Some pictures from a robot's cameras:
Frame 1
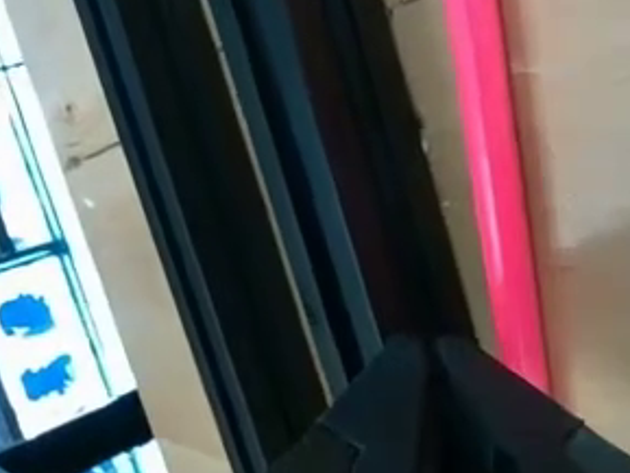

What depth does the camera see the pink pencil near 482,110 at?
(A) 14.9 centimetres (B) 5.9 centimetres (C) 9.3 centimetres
C
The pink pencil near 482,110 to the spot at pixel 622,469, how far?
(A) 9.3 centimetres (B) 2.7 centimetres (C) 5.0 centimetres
C
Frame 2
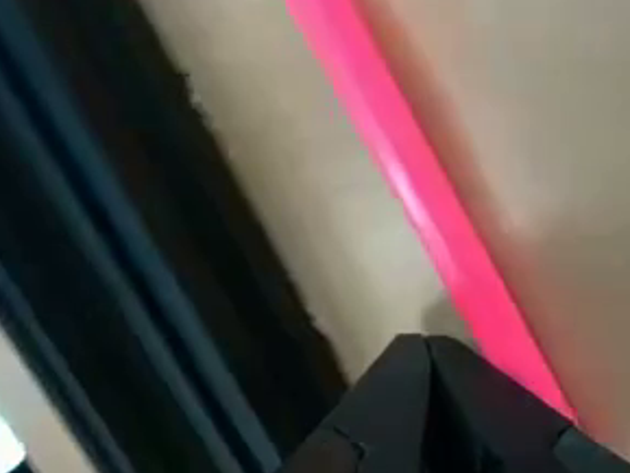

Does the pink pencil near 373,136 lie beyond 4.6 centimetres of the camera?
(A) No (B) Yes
B
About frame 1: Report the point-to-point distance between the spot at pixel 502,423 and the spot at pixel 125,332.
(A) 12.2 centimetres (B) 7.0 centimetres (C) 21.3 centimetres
C
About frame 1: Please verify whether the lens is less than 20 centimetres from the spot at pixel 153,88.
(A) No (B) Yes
B
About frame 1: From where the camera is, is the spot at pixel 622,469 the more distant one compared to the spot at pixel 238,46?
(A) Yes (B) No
B
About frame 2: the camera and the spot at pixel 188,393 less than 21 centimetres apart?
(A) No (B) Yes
B
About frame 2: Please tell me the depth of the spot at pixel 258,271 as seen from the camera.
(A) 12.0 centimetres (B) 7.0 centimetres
A
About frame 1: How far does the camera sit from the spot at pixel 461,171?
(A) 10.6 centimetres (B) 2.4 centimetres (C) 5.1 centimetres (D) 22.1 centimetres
A
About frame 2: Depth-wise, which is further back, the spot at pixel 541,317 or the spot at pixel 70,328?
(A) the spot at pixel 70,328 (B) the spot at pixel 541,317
A
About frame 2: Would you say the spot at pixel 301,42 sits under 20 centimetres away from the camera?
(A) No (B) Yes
B
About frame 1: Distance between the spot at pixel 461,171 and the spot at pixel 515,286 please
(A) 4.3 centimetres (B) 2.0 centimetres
B
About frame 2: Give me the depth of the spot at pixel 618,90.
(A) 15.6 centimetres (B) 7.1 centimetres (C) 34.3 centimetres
B
